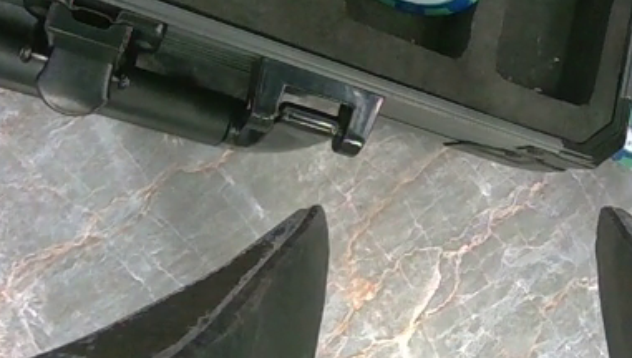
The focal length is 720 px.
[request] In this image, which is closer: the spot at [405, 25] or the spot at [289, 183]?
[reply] The spot at [405, 25].
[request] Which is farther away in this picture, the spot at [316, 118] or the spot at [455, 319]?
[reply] The spot at [455, 319].
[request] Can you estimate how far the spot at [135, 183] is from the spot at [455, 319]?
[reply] Approx. 132 millimetres.
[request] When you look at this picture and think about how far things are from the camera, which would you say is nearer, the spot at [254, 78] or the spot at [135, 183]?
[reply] The spot at [254, 78].
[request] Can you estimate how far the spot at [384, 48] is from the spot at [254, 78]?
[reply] Approx. 38 millimetres.
